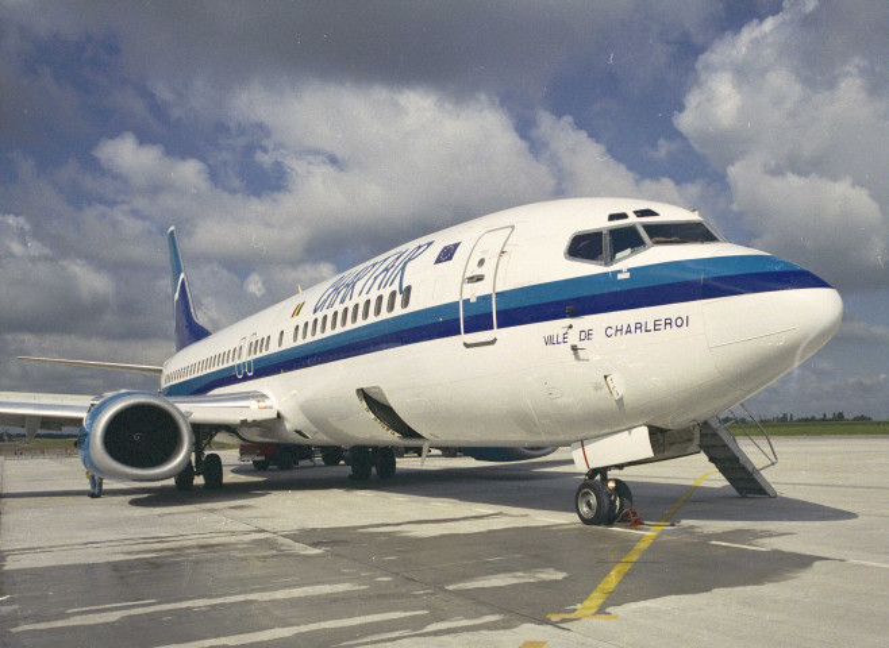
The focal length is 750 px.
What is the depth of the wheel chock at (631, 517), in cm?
937.9
